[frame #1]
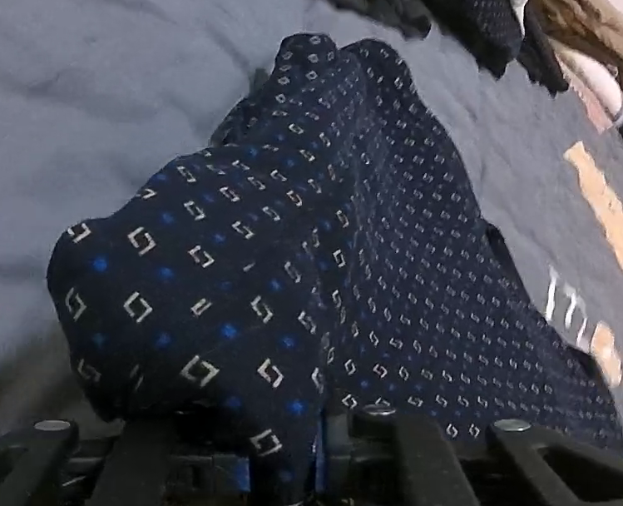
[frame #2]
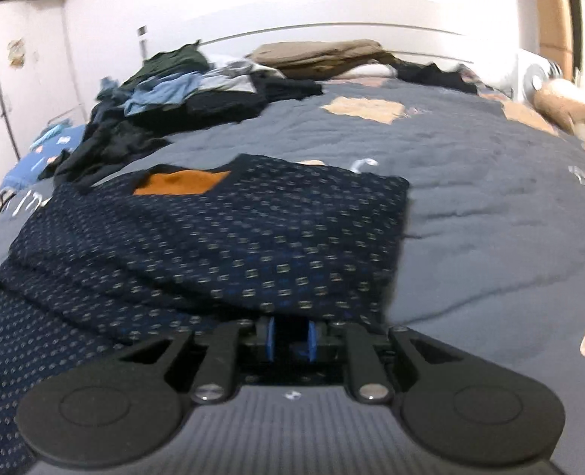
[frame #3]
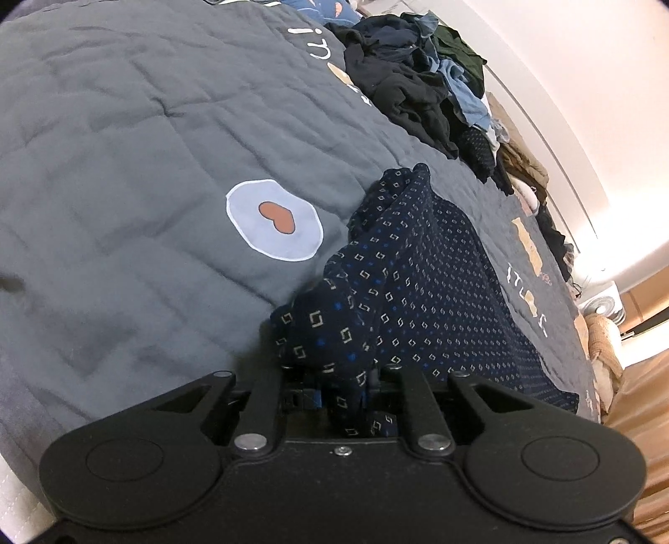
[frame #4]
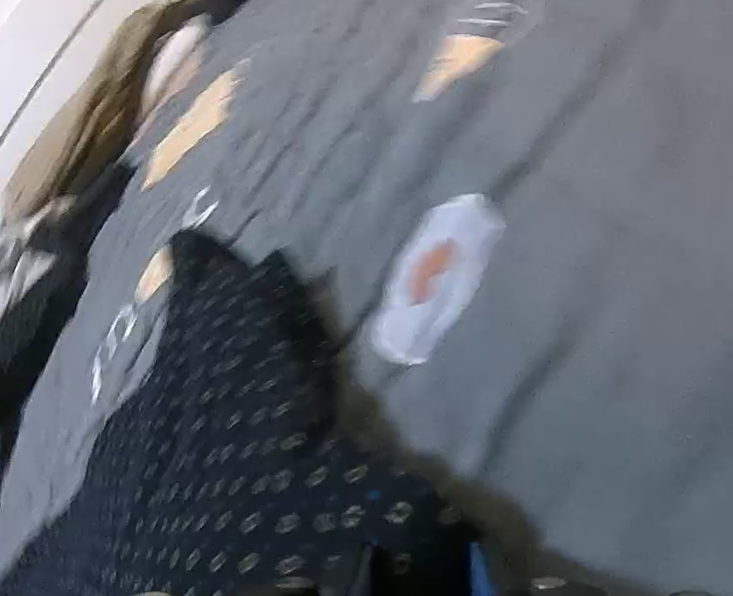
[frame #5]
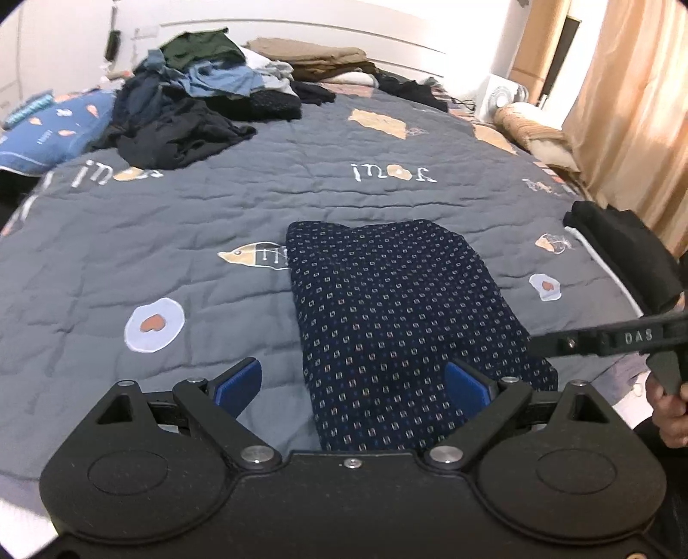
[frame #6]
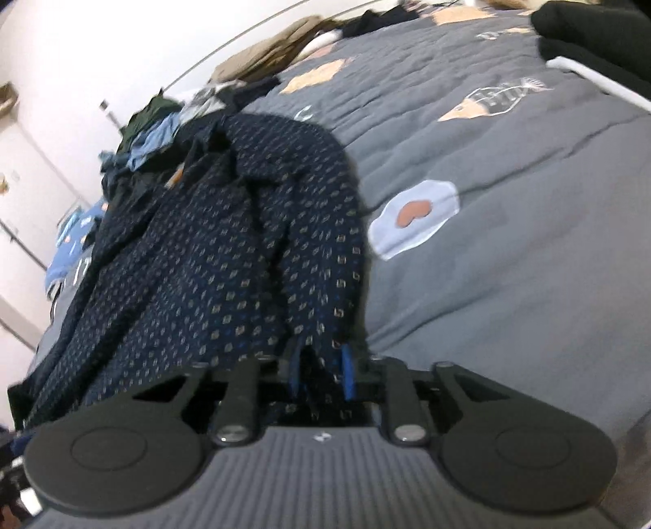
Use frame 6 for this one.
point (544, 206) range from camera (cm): 13.6
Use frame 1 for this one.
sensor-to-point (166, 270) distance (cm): 11.8
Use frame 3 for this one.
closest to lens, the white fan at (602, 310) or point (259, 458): point (259, 458)
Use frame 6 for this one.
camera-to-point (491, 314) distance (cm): 12.3
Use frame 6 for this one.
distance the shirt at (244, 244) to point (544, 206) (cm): 20.5
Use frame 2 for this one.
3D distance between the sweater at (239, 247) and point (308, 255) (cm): 4.5
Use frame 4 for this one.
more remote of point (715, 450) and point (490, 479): point (490, 479)
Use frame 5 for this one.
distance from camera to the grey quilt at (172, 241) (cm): 37.4
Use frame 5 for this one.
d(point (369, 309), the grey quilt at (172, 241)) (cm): 27.6
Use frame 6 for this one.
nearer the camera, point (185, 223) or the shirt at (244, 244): shirt at (244, 244)
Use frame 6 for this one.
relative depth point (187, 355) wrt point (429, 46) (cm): -25.1
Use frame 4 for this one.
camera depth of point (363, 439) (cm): 23.2
